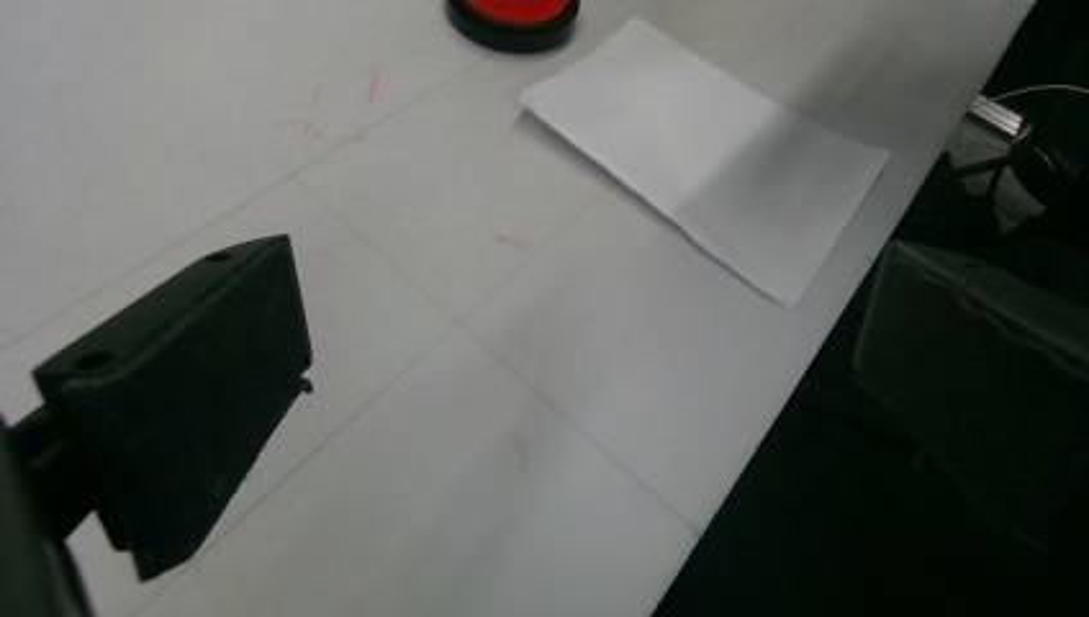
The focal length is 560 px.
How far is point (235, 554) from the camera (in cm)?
15.5
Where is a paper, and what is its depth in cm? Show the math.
Location: (753, 176)
Endpoints: (577, 64), (841, 232)
Size in pixels = √((841 − 577)² + (232 − 64)²) = 313 px
Actual size ≈ 14.8 cm
Depth = focal length × actual size / size in pixels = 560 × 14.8 / 313 = 26.5 cm
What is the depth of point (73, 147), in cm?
21.0
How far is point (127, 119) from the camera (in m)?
0.22
